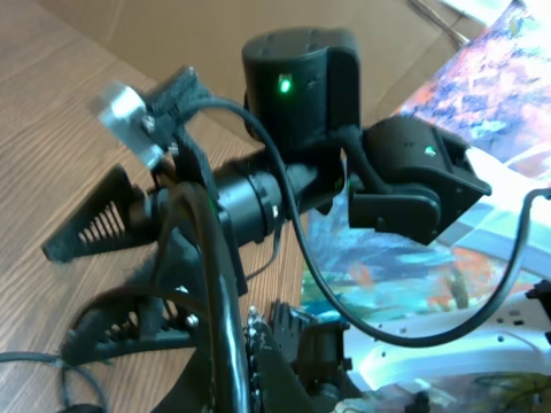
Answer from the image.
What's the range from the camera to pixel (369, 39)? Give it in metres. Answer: 0.739m
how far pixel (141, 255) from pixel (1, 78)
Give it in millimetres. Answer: 388mm
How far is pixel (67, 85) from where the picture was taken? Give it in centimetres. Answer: 66.8cm
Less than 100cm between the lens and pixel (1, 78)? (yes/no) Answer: yes
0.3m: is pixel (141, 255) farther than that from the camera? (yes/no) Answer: yes
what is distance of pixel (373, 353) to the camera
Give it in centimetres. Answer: 40.5cm
